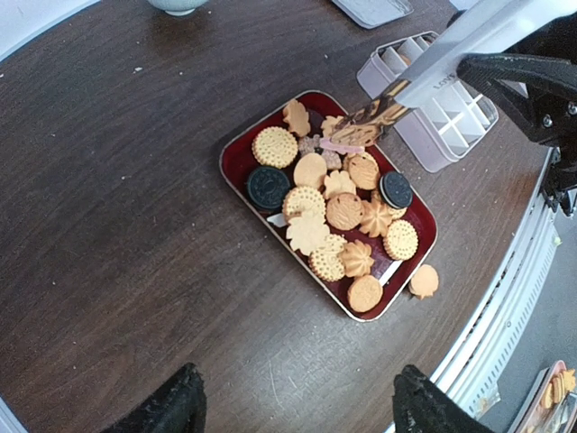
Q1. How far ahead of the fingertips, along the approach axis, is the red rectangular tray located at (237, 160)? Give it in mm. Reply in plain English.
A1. Approx. 246 mm.

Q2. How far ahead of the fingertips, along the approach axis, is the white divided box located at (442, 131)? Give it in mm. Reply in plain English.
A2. Approx. 316 mm.

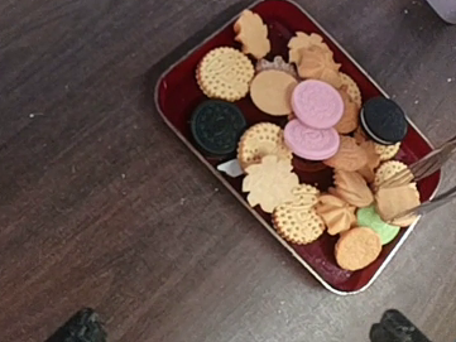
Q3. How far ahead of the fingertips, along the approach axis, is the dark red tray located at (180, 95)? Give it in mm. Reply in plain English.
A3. Approx. 260 mm.

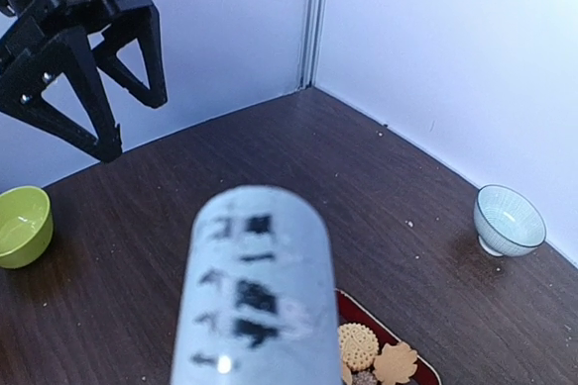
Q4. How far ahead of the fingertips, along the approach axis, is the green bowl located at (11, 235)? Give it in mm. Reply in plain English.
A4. Approx. 232 mm.

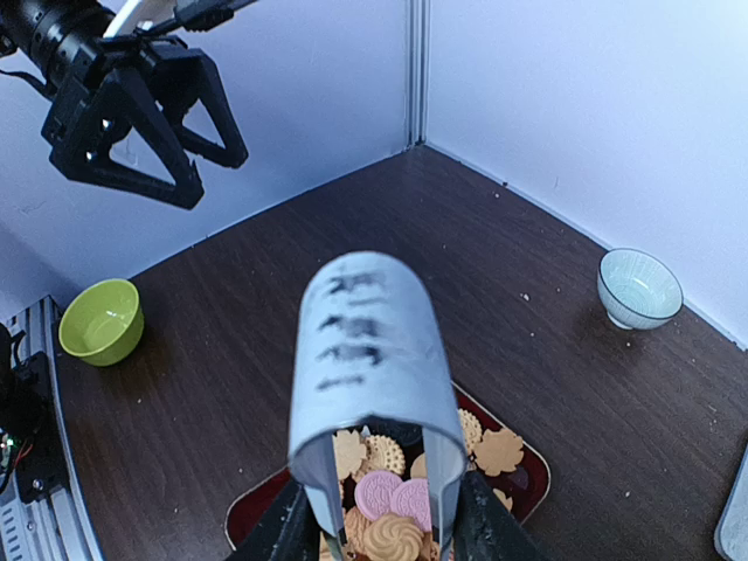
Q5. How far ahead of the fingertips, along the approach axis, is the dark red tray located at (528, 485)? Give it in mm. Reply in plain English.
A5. Approx. 131 mm.

